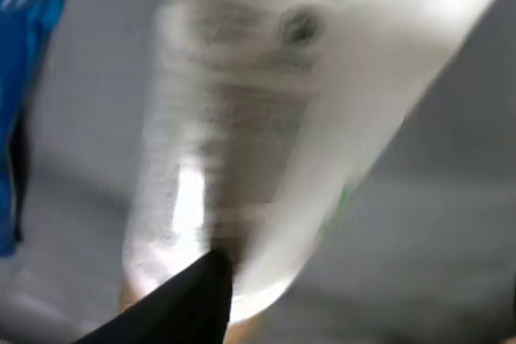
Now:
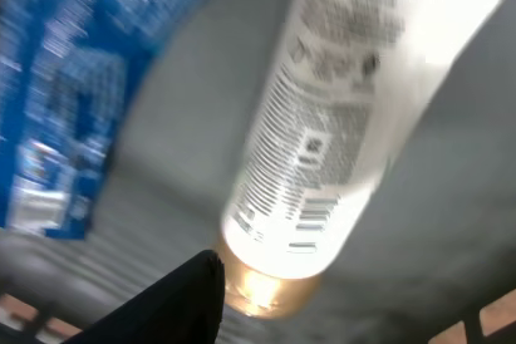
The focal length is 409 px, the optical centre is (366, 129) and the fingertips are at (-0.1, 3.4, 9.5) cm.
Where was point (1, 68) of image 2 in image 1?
out of view
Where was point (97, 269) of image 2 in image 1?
[43, 284]
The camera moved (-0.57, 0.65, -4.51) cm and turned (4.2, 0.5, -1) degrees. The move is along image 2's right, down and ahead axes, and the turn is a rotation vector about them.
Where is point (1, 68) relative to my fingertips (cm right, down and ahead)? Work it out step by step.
In image 1: out of view, so can't triangulate
Estimated depth ≈ 13.1 cm
Right of the camera ≈ -11.9 cm
Down from the camera ≈ -2.0 cm
From the fingertips = (right, down, depth) - fingertips = (-11.9, -2.0, 13.1) - (-0.1, 3.4, 9.5) = (-11.8, -5.4, 3.6) cm
Between the fingers? no
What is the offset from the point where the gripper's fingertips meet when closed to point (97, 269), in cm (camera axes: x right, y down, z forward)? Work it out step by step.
In image 1: (43, 284)
Lens distortion: small
Corrected for the turn = (43, 284) rotated by (-4.2, -0.5, 1) degrees = (24, 315)
Parallax in x = 24 - 97 = -73 px
Pixels from centre = 24 - 366 = -342 px
Depth = (focal length * move right - pixels from centre * move ahead) / parallax = (409 * (-0.57) - (-342) * (-4.51)) / (-73) = (-233.13 - 1542.42) / (-73) = -1775.55 / (-73) = 24.3 cm
Right of the camera ≈ -16.3 cm
Down from the camera ≈ 8.4 cm
From the fingertips = (right, down, depth) - fingertips = (-16.3, 8.4, 24.3) - (-0.1, 3.4, 9.5) = (-16.2, 5.0, 14.8) cm
Between the fingers? no
